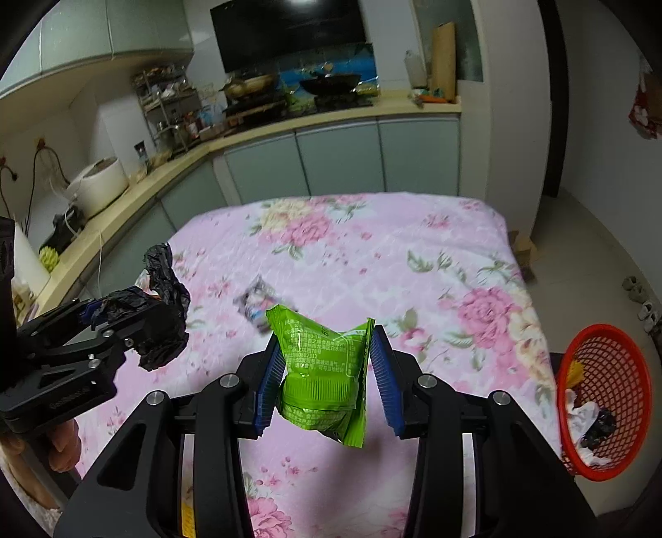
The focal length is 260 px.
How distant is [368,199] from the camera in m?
0.452

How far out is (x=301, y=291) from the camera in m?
0.321

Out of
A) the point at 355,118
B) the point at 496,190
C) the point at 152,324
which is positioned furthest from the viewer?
the point at 355,118

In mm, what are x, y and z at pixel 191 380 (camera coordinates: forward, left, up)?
(246, 159, -127)

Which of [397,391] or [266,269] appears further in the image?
[266,269]

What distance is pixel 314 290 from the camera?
12.53 inches

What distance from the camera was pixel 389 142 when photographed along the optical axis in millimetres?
1006

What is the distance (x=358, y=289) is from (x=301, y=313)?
7.3 cm

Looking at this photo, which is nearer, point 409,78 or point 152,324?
point 152,324

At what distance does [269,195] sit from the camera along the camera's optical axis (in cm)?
122.1

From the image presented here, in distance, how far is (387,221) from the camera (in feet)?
1.288

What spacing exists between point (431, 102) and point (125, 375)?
136.5 cm

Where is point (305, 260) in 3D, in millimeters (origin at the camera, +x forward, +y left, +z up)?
(365, 33, 16)

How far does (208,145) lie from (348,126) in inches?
26.53

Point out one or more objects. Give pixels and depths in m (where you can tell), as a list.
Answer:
- red mesh basket (599, 343)
- small blurred printed packet (259, 299): 0.278 m
- green snack wrapper (323, 372): 0.095 m
- desk (413, 265): 0.315 m
- black plastic bag (165, 349): 0.142 m
- stove (339, 103)

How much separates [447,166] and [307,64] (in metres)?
1.040

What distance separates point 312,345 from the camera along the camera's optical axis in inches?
3.95

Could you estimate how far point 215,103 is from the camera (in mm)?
1307
